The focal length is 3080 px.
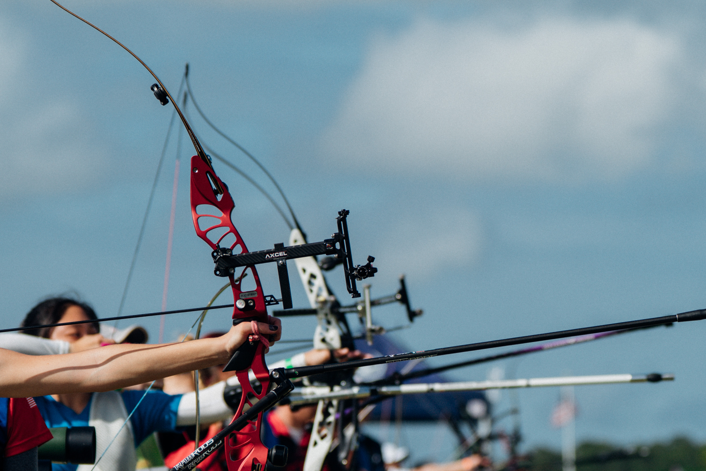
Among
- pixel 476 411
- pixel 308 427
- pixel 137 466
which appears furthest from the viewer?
pixel 476 411

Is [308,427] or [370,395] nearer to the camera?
[370,395]

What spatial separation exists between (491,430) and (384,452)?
333 centimetres

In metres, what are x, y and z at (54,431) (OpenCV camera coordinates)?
(-0.77, 0.51, 7.98)

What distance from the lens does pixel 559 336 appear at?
6.15 meters

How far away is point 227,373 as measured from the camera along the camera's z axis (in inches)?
370

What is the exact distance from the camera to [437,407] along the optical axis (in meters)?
29.3

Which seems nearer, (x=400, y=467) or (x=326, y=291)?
(x=326, y=291)

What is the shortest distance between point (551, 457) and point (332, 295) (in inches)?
547

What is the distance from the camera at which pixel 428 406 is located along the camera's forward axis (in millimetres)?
29709

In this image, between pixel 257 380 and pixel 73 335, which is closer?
pixel 257 380

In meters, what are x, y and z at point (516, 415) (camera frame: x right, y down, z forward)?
(1.14, 1.26, 21.52)

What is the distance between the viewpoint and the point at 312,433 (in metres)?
10.3

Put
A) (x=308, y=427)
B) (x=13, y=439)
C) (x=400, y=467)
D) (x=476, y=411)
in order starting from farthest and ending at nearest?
(x=476, y=411) > (x=400, y=467) > (x=308, y=427) > (x=13, y=439)

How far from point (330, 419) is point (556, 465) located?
872cm

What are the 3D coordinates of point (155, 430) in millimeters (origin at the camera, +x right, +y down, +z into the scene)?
(-605, 597, 9412)

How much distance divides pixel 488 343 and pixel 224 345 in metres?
0.75

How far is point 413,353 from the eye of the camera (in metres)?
6.51

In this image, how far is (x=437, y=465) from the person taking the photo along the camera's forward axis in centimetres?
1996

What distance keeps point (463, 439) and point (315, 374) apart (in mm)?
15425

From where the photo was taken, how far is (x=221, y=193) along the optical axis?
708 cm

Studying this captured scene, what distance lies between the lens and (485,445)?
2371cm

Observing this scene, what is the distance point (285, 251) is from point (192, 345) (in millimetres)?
597
